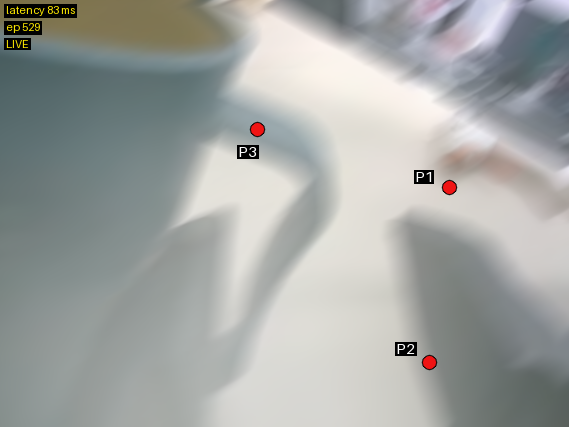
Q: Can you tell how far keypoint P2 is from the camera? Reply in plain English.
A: That's 8.1 cm.
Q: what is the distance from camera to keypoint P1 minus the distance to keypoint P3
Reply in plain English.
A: 26.8 cm.
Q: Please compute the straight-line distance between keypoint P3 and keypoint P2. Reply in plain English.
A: Approximately 5.3 cm.
